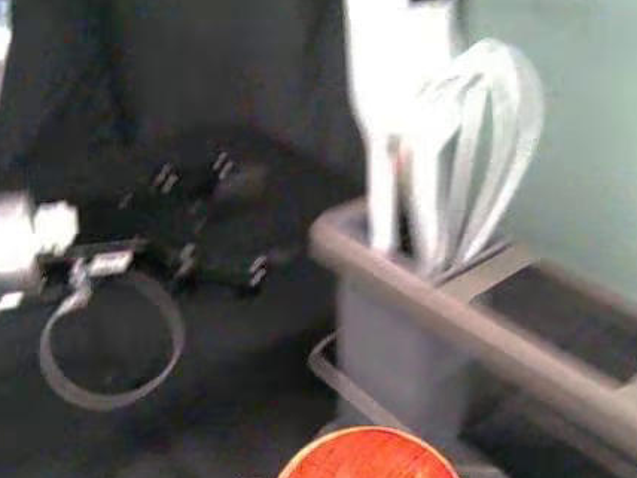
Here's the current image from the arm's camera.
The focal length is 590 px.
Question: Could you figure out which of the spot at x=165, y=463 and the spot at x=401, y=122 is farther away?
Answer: I think the spot at x=165, y=463.

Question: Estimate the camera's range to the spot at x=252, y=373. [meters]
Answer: Its depth is about 0.423 meters.

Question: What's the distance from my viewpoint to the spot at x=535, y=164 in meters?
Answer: The camera is 0.845 meters from the spot at x=535, y=164.

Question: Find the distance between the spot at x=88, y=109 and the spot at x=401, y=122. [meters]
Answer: Close to 0.592 meters.

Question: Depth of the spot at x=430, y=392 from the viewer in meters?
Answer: Roughly 0.273 meters.

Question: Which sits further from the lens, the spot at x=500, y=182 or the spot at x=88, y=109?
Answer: The spot at x=88, y=109 is deeper.

